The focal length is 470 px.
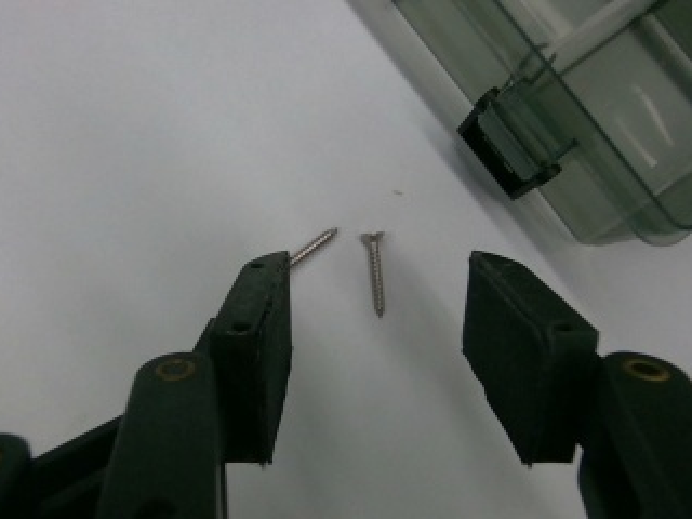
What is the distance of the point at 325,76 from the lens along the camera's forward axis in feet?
0.467

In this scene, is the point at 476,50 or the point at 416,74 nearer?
the point at 476,50

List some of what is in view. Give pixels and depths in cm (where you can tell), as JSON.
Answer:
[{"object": "clear compartment box", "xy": [639, 120]}, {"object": "white worktop", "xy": [44, 130], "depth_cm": 13.9}, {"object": "black latch", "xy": [509, 139], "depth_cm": 11.6}, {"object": "screw", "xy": [375, 271], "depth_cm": 13.6}]

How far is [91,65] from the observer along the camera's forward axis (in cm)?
14.1

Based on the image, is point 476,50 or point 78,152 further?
point 78,152

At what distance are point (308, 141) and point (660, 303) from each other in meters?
0.115

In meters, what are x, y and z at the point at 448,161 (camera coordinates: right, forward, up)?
(0.031, 0.141, 0.029)

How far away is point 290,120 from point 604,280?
0.343 ft

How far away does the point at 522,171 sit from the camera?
119 mm

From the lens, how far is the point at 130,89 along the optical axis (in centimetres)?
14.1

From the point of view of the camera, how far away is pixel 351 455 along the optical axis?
13.3 centimetres

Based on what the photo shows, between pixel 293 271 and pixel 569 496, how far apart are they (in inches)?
4.01

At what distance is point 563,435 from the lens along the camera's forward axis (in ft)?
0.235

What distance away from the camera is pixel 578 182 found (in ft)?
0.374

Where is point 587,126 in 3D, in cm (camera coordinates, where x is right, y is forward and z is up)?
(5.2, 10.1, 2.9)

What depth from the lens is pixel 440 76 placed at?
0.143 meters

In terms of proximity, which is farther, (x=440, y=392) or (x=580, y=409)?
(x=440, y=392)

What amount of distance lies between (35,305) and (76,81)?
0.069 metres
